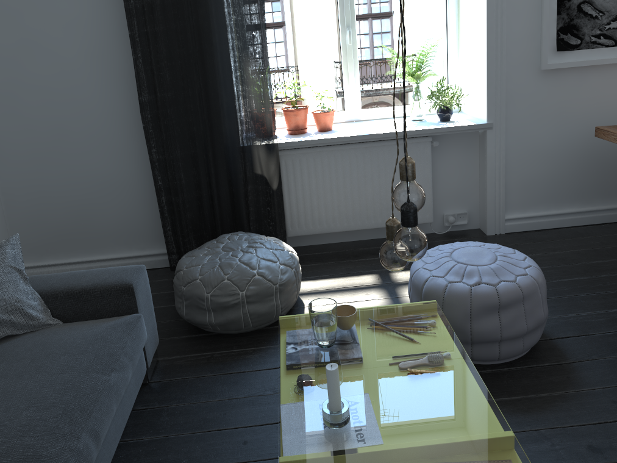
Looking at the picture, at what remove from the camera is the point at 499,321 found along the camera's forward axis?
2251mm

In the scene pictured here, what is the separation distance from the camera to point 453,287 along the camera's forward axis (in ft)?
7.53

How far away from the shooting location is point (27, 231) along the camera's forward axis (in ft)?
11.4

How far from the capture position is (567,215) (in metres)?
3.64

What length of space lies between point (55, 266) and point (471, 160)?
284 centimetres

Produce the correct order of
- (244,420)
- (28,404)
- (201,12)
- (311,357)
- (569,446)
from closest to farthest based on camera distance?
(28,404)
(569,446)
(244,420)
(201,12)
(311,357)

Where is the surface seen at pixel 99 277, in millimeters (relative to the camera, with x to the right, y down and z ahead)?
(-891, 195, 2334)

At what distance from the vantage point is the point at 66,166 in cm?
335

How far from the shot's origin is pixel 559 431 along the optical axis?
1985 mm

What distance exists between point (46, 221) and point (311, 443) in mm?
8707

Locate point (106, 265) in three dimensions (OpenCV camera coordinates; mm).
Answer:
(-1325, 220, 3576)

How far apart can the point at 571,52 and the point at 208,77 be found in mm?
2257

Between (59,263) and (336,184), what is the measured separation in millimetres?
1879

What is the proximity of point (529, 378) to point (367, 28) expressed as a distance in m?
2.45

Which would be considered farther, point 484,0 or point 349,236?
point 349,236

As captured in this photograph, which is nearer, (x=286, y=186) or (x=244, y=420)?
(x=244, y=420)

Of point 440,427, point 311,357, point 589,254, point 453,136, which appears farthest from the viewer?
point 311,357

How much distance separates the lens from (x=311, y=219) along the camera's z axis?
359cm

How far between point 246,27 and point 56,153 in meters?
1.43

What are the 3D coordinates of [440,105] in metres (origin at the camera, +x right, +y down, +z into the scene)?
(0.89, -0.84, 3.53)

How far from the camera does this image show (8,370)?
192 centimetres

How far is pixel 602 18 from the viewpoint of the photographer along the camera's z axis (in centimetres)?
319
